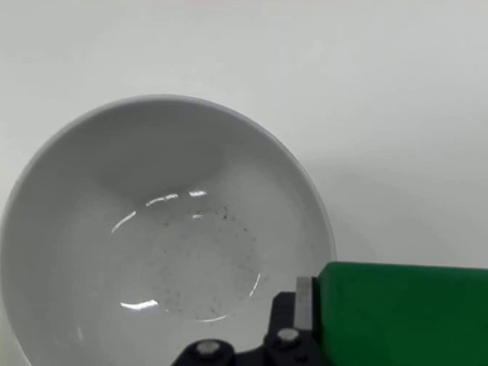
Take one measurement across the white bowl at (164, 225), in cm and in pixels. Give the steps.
Actual span: about 14.6 cm
Edges: (9, 323), (293, 158)
Apparent span = sqrt((293 - 9)^2 + (323 - 158)^2) = 328 px
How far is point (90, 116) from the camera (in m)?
0.223
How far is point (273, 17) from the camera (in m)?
0.317
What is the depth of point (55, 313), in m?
0.260
